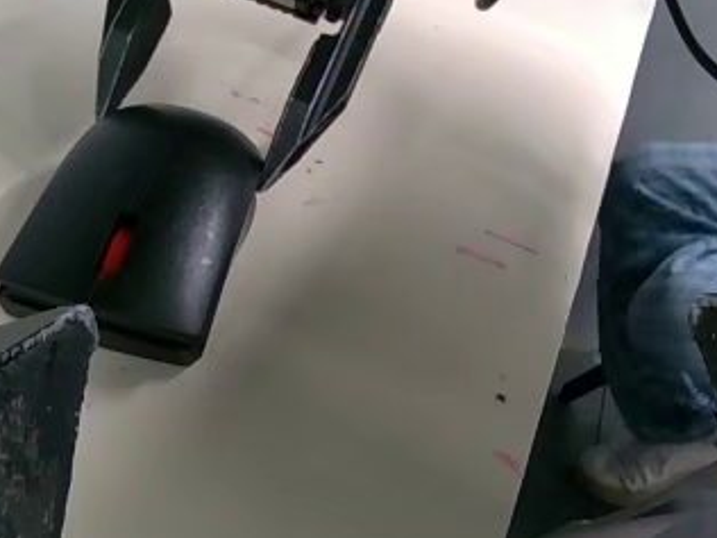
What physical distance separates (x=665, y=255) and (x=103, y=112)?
82.1cm

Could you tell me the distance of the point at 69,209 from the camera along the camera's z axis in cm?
25.4

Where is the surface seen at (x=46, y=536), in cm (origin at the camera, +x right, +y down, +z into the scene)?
(-3.1, 2.6, 8.7)

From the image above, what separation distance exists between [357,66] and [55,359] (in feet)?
0.772

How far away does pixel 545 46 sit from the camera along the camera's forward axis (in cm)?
53.6

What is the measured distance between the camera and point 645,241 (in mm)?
1020

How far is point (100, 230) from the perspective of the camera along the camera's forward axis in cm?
24.8

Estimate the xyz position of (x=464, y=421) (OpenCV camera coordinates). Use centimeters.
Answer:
(3.0, 4.4, 26.2)

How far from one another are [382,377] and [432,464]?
33mm

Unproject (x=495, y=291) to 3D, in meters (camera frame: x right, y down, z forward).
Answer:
(0.049, 0.008, 0.320)

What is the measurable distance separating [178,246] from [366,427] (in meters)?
0.073

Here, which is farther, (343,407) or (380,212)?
(380,212)

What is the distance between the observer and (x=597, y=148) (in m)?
0.441

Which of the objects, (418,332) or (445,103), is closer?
(418,332)

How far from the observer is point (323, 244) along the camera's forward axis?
12.28 inches

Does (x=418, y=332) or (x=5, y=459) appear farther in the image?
(x=418, y=332)

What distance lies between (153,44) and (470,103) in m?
0.177

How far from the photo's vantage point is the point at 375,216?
0.337 metres

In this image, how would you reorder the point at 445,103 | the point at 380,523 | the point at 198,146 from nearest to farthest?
the point at 380,523, the point at 198,146, the point at 445,103

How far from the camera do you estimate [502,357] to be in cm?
29.1

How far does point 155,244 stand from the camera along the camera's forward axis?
0.816 feet

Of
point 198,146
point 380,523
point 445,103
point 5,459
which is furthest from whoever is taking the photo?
point 445,103

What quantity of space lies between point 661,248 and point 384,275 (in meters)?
0.776
